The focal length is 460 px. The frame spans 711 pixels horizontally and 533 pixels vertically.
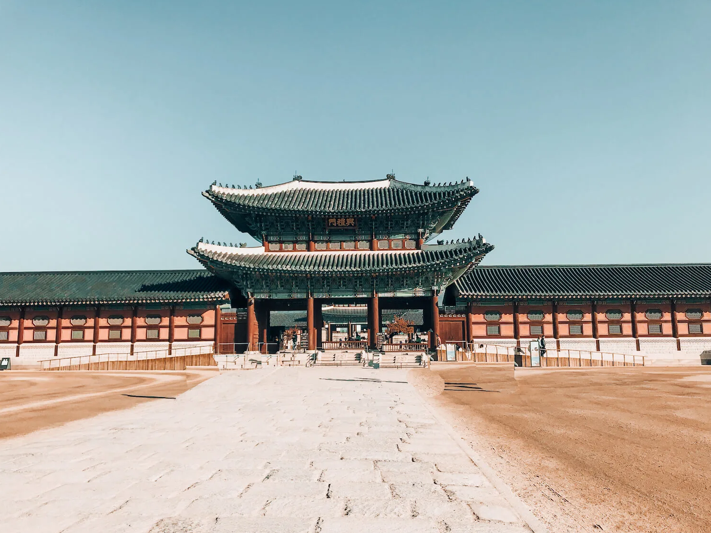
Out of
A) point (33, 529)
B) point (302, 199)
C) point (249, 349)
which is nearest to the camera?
point (33, 529)

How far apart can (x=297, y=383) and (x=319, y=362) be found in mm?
10281

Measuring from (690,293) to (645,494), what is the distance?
3130cm

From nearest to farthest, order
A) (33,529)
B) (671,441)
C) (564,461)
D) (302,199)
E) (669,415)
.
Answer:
(33,529) < (564,461) < (671,441) < (669,415) < (302,199)

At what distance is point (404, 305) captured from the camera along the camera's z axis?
35.0m

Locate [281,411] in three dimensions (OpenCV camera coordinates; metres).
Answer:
(-1.70, 3.32, 10.51)

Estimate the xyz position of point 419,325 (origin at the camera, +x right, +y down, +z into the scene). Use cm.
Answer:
(736, 684, 5300)

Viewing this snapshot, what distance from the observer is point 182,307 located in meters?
30.6

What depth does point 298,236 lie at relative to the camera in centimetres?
3234

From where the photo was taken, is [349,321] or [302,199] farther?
[349,321]

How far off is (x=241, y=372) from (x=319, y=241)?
43.4ft

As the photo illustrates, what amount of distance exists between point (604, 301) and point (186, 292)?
28.2 metres

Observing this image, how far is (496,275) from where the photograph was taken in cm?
3354

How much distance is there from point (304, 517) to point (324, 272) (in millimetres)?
24826

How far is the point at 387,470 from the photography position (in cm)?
584

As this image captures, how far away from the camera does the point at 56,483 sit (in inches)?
200

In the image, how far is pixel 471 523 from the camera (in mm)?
4168

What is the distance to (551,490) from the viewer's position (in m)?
5.53

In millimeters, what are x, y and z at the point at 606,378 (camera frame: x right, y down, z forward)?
(10399, 4655, 19067)

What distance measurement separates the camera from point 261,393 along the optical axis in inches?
543

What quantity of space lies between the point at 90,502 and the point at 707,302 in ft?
125

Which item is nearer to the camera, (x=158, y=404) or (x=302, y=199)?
(x=158, y=404)

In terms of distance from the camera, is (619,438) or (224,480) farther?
(619,438)
